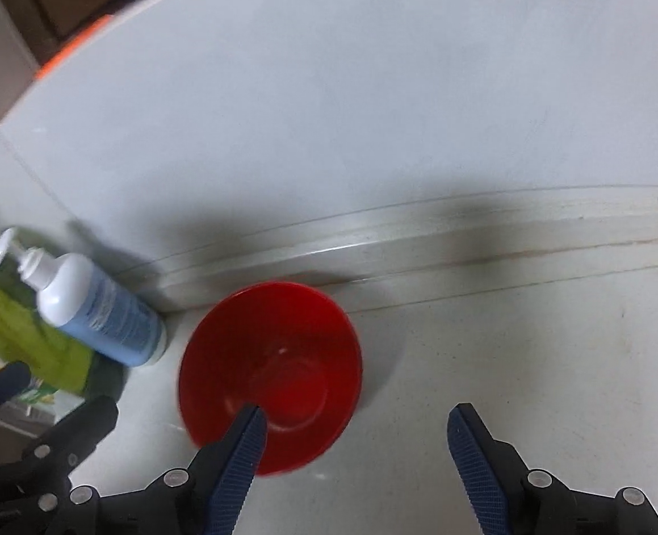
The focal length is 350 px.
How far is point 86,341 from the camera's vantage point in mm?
227

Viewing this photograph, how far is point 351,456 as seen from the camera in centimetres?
20.7

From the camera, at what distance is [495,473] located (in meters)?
0.067

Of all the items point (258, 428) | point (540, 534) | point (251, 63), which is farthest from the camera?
point (251, 63)

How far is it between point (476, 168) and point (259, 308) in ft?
0.555

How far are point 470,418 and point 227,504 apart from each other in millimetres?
73

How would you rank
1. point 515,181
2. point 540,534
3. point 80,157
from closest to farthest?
1. point 540,534
2. point 80,157
3. point 515,181

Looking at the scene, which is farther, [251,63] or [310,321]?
[310,321]

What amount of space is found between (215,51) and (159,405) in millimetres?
271

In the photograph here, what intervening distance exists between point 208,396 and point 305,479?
0.282ft

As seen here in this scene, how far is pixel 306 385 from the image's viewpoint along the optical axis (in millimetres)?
227

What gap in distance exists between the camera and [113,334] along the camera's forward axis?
0.237m

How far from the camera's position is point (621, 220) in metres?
0.215

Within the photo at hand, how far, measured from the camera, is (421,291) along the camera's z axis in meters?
0.262

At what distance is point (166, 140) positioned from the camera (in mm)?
182

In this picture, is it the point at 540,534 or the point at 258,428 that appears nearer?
the point at 540,534

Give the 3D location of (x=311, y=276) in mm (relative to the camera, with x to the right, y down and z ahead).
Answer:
(-13, 7, 277)

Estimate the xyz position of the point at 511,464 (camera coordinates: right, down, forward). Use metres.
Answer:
(0.046, 0.049, 0.069)

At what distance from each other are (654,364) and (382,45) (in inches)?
11.34

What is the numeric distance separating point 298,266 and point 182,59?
0.171m

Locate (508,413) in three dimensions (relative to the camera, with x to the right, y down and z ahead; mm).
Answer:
(119, 94, 195)

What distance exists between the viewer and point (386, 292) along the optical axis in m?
0.269

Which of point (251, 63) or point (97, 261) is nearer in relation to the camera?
point (251, 63)
